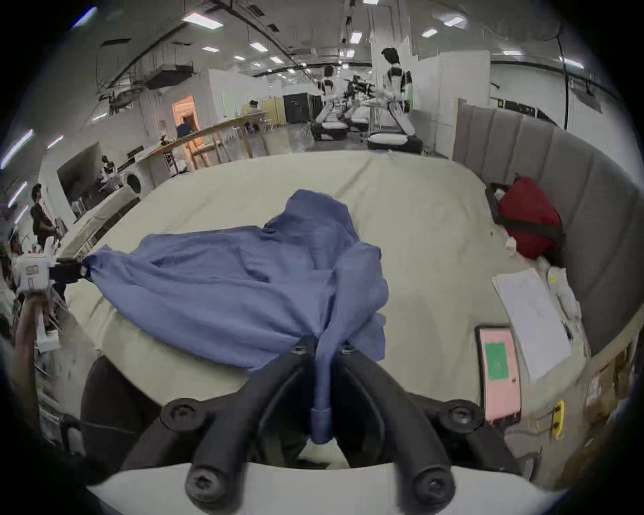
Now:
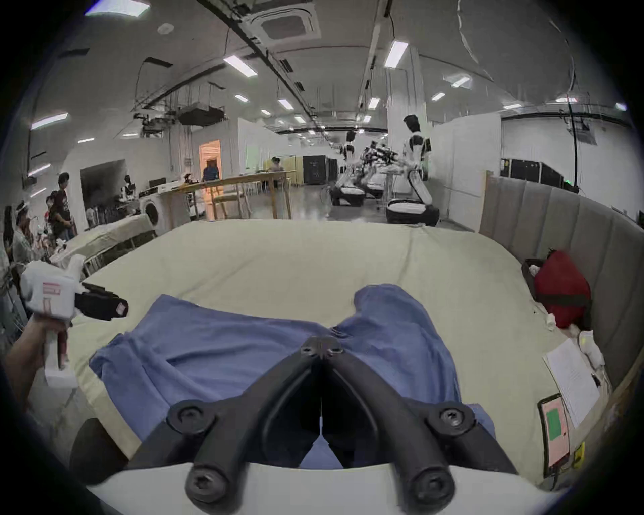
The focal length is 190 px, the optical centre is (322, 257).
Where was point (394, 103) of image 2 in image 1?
[377, 37]
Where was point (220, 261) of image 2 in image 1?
[189, 203]
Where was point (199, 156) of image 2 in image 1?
[173, 115]
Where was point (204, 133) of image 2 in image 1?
[175, 91]
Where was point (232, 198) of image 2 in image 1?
[210, 149]
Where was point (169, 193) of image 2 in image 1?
[147, 159]
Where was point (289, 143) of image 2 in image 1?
[268, 84]
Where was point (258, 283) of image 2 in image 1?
[215, 213]
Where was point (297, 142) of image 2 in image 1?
[277, 83]
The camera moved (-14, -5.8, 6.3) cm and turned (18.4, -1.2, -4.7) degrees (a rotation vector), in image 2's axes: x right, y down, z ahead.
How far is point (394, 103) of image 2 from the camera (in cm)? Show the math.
Same point in image 1: (377, 37)
Lens distortion: too large to triangulate
Depth ≈ 409.2 cm
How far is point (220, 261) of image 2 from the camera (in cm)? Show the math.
Same point in image 1: (189, 203)
Lens distortion: too large to triangulate
Depth ≈ 60.0 cm
